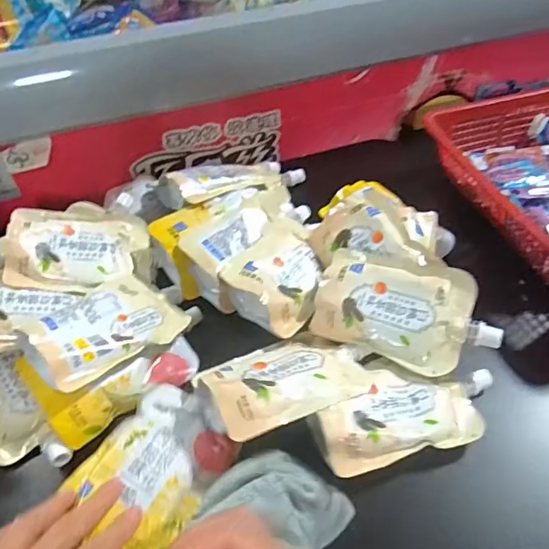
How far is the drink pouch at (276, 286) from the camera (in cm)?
45.8
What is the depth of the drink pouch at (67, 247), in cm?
46.8
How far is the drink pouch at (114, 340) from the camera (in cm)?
41.5
